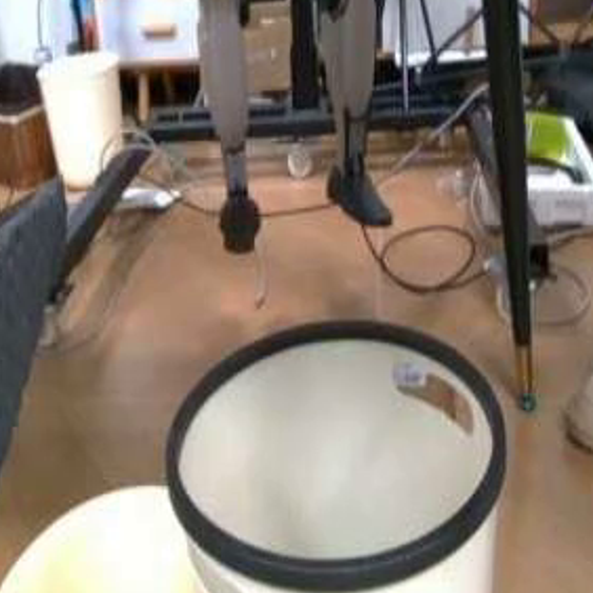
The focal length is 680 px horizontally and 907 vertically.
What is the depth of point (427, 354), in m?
0.546
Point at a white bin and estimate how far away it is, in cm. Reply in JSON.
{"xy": [337, 455], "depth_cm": 58.6}
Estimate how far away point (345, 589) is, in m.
0.373
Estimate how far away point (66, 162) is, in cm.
213.1
